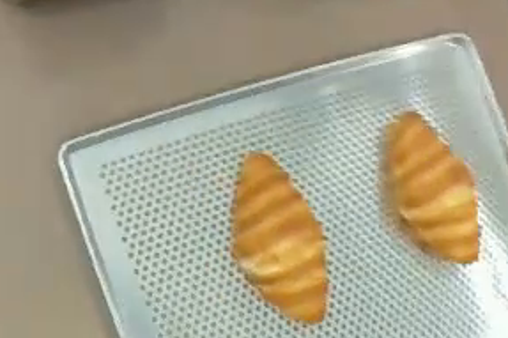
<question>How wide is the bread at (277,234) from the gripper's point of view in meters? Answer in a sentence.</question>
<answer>The bread at (277,234) is approximately 0.074 m in width.</answer>
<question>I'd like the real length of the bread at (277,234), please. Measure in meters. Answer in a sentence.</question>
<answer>Lengthwise, the bread at (277,234) comes in at around 0.128 m.</answer>
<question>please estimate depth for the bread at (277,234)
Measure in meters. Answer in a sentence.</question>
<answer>Relative to the camera, the bread at (277,234) sits at a depth of 0.500 m.</answer>
